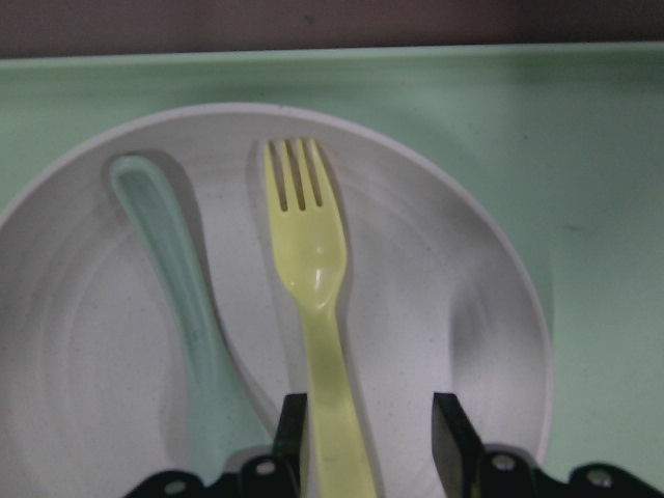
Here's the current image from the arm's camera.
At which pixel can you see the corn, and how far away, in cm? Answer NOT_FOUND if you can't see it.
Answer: NOT_FOUND
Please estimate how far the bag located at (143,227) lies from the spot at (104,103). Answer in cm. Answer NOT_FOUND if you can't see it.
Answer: NOT_FOUND
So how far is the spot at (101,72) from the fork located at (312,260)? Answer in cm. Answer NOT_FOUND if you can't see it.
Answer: 9.4 cm
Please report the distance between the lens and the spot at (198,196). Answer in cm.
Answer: 16.6 cm
